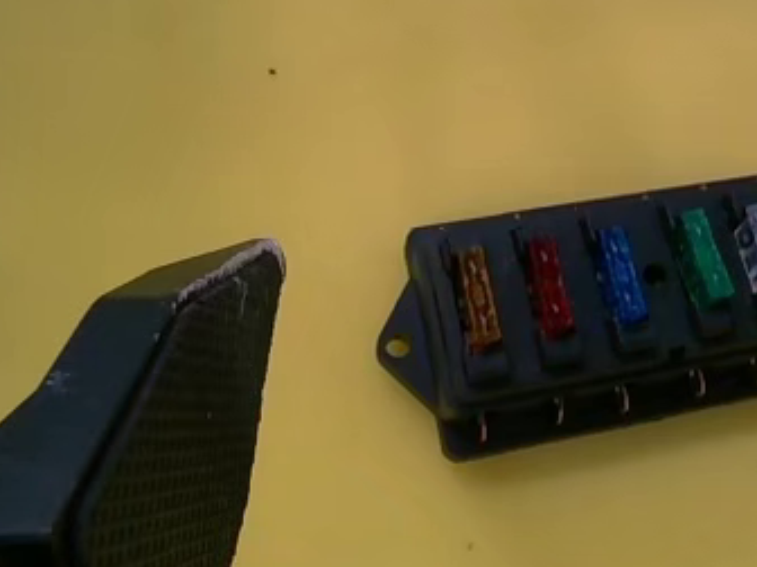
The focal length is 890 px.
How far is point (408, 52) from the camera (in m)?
0.22
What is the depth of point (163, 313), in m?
0.07
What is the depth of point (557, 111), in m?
0.22
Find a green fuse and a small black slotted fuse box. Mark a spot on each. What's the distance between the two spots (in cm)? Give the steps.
Green fuse: at (710, 284), depth ≈ 17.1 cm
Small black slotted fuse box: at (555, 322), depth ≈ 16.5 cm
Difference in the image plane ≈ 3.1 cm
Depth difference = 17.1 - 16.5 = 0.6 cm
Total distance = sqrt(difference in the image plane^2 + depth difference^2) = sqrt(3.1^2 + 0.6^2) = 3.2 cm
